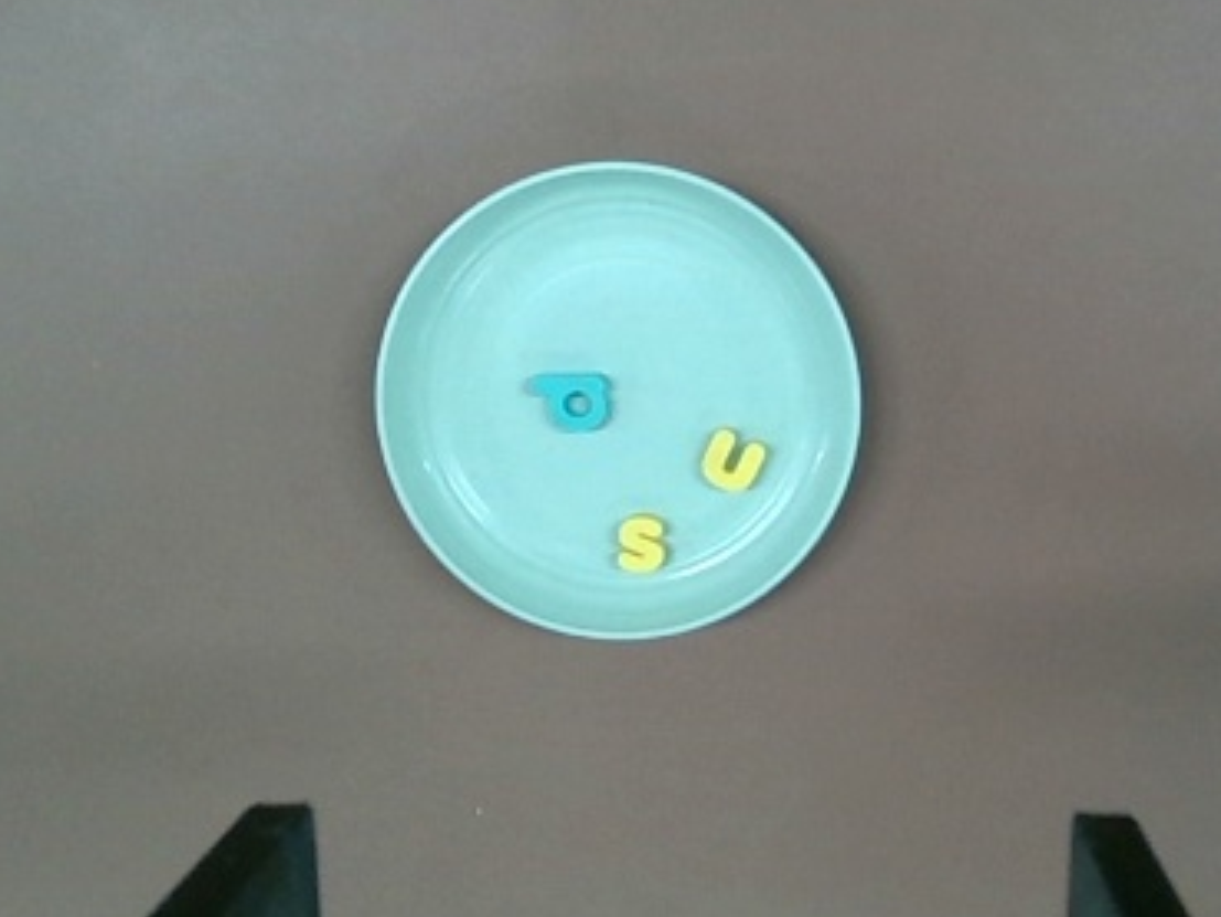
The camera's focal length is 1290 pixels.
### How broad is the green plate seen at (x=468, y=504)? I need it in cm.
20.0 cm

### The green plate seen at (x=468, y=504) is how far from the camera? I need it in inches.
21.6 in

